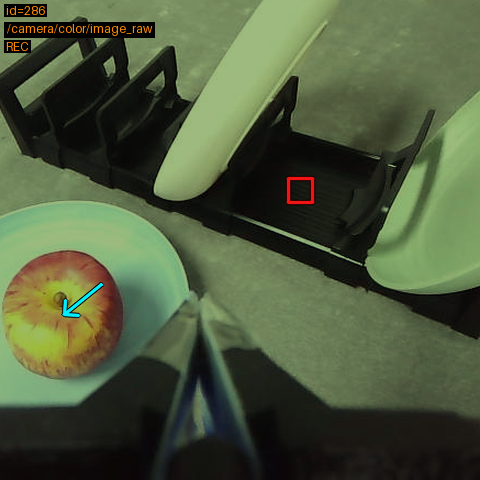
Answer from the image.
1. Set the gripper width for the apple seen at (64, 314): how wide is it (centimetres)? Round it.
7
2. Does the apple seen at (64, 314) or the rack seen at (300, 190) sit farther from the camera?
rack
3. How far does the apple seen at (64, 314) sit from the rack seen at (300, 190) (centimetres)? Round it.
21
